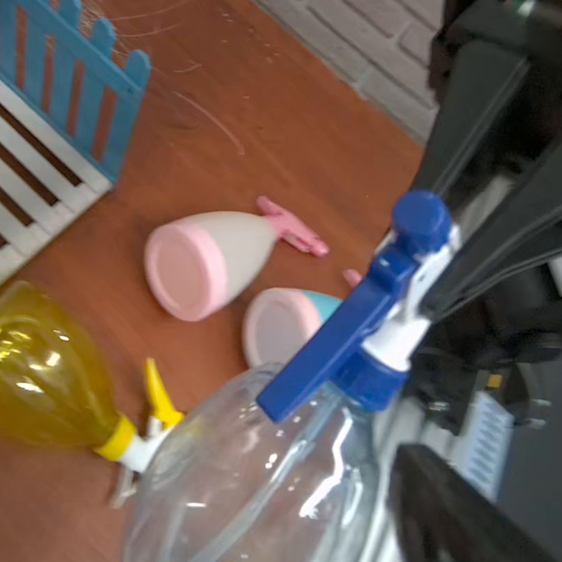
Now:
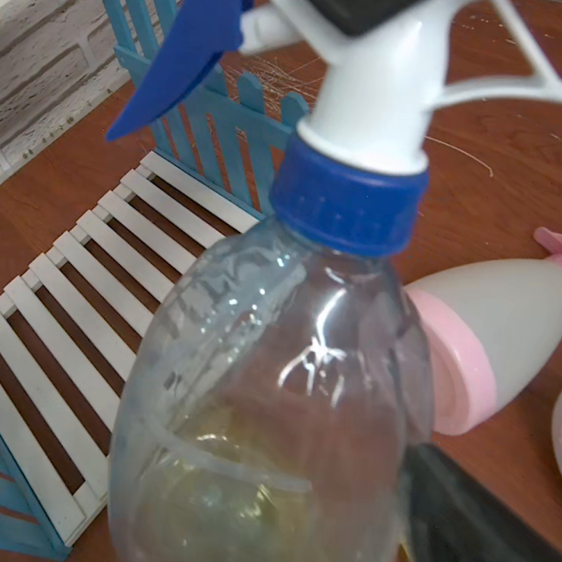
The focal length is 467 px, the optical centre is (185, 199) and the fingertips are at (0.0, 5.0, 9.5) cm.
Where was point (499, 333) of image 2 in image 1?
[233, 259]
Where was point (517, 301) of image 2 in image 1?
[244, 241]
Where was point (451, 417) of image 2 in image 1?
[195, 307]
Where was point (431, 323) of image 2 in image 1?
[198, 246]
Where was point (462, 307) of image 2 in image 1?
[217, 238]
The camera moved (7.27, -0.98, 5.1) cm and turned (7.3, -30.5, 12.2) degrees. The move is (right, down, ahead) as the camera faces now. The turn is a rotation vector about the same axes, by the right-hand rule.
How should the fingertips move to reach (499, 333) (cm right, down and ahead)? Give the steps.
In image 1: (233, 259)
Lens distortion: small
With the camera's turn undone = (233, 259) rotated by (-7.3, 30.5, -12.2) degrees = (557, 298)
Shift in x = 557 - 499 = 58 px
Pixels from centre = 557 - 185 = 372 px
Depth = (focal length * move right - pixels from centre * move ahead) / shift = (467 * 7.27 - 372 * 5.1) / 58 = (3395.09 - 1897.2) / 58 = 1497.89 / 58 = 25.8 cm
Right of the camera ~ 17.4 cm
Down from the camera ~ 7.0 cm
Offset = (right, down, depth) - fingertips = (17.4, 7.0, 25.8) - (0.0, 5.0, 9.5) = (17.4, 2.0, 16.3) cm
Is that point where the fingertips would close? no
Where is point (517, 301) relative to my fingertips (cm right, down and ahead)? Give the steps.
In image 1: (244, 241)
Lens distortion: small
With the camera's turn undone = (244, 241) rotated by (-7.3, 30.5, -12.2) degrees = (568, 273)
Shift in x = 568 - 517 = 51 px
Pixels from centre = 568 - 185 = 383 px
Depth = (focal length * move right - pixels from centre * move ahead) / shift = (467 * 7.27 - 383 * 5.1) / 51 = (3395.09 - 1953.3) / 51 = 1441.79 / 51 = 28.3 cm
Right of the camera ~ 20.2 cm
Down from the camera ~ 5.8 cm
Offset = (right, down, depth) - fingertips = (20.2, 5.8, 28.3) - (0.0, 5.0, 9.5) = (20.2, 0.8, 18.8) cm
Is that point where the fingertips would close? no
